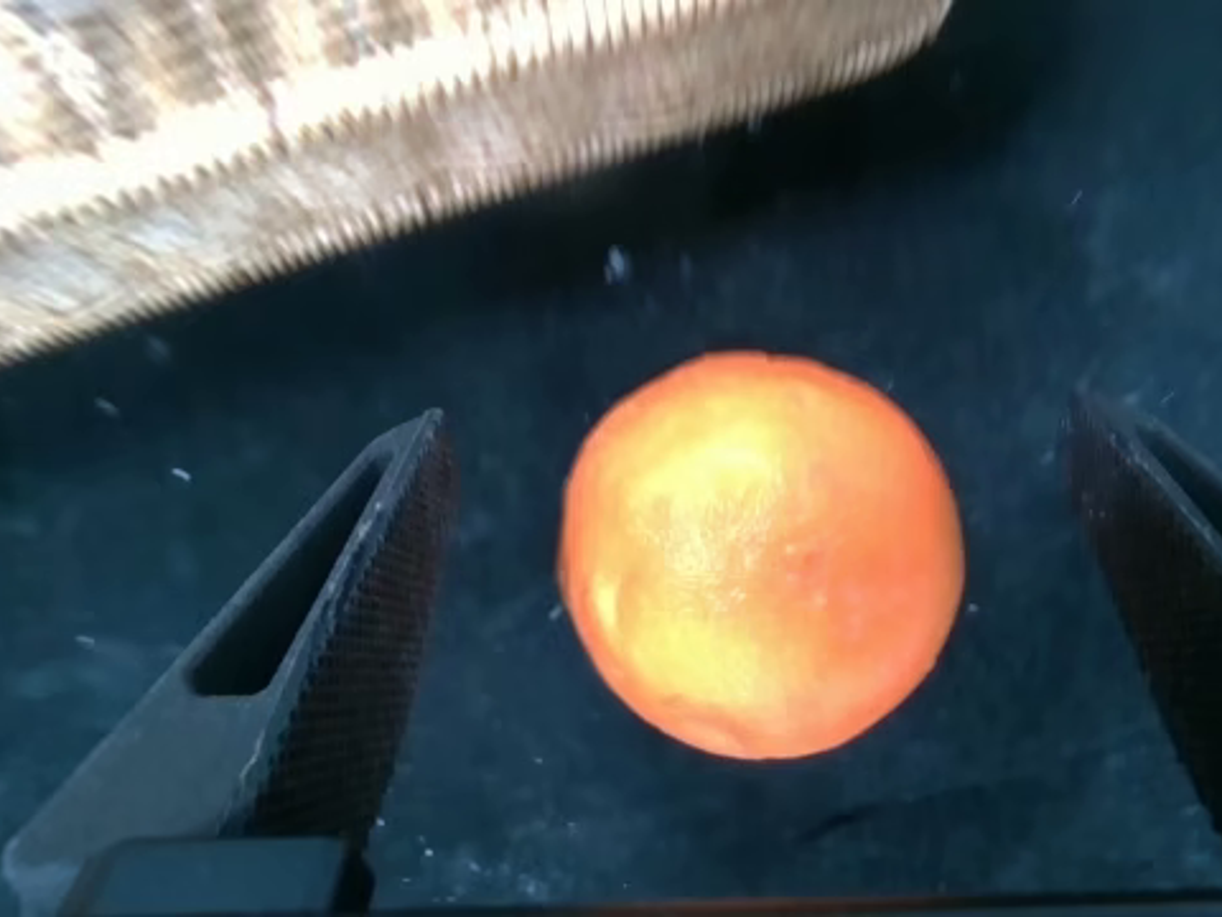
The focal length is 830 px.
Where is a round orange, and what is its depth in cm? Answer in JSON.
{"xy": [765, 548], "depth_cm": 12.2}
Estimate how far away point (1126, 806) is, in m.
0.201
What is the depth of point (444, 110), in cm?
13.6
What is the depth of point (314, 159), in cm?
13.6
